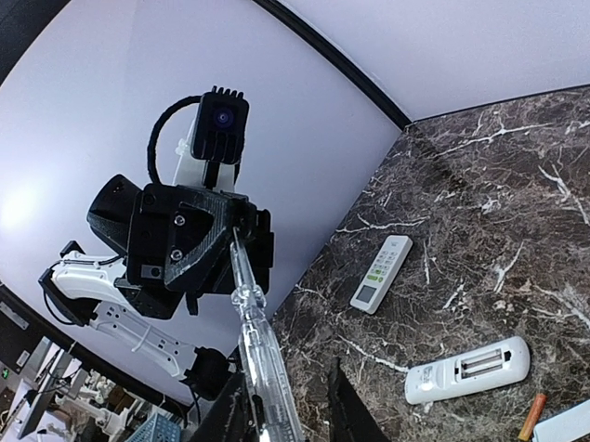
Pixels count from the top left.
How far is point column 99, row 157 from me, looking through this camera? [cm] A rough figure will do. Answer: Maybe 63cm.
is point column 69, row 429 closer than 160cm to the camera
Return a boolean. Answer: false
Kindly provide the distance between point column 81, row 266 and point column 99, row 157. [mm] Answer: That's roughly 368mm.
